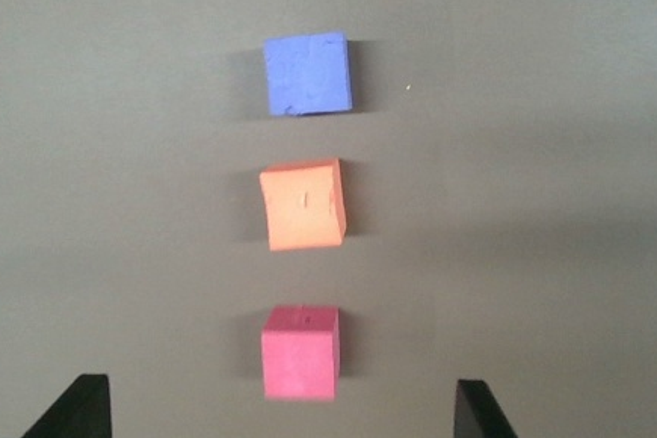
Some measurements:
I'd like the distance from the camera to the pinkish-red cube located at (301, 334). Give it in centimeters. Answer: 49
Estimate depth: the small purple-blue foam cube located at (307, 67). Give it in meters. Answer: 0.45
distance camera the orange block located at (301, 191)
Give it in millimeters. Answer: 467
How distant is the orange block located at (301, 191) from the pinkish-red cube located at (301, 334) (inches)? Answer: 5
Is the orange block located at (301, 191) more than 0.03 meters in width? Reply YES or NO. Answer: YES
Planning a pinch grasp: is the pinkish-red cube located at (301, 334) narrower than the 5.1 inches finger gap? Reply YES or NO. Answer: YES
